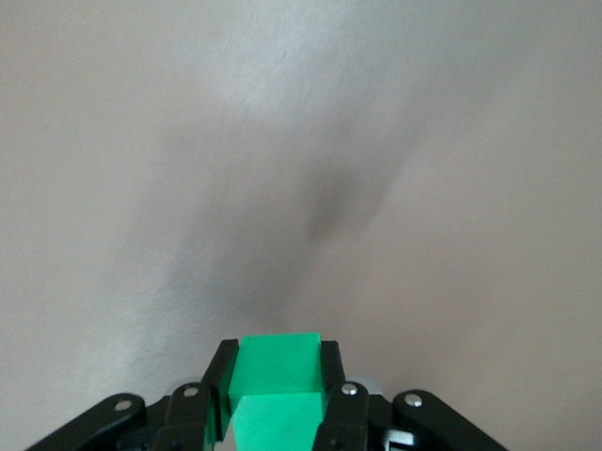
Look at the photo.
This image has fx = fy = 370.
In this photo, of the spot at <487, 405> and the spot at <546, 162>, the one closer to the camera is the spot at <546, 162>.
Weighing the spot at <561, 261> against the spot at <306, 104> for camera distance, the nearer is the spot at <306, 104>.
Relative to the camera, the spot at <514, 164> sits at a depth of 246 mm.
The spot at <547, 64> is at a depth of 229 mm.
